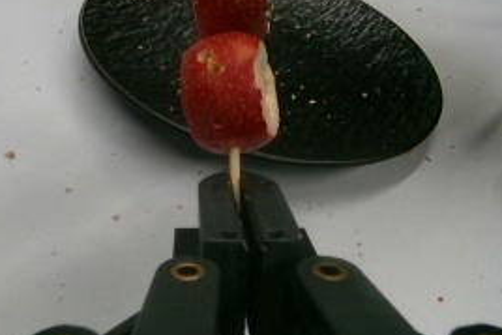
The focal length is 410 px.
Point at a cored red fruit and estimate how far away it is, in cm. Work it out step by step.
Location: (229, 103)
Endpoints: (221, 35), (235, 146)
Size in the image = sqrt((235 - 221)^2 + (146 - 35)^2) = 112 px
True size: about 2.3 cm
Distance = focal length * true size / size in the image = 410 * 2.3 / 112 = 8.4 cm
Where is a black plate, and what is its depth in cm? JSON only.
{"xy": [356, 79], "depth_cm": 24.2}
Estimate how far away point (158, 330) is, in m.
0.06
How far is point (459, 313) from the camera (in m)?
0.16
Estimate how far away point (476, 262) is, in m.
0.18
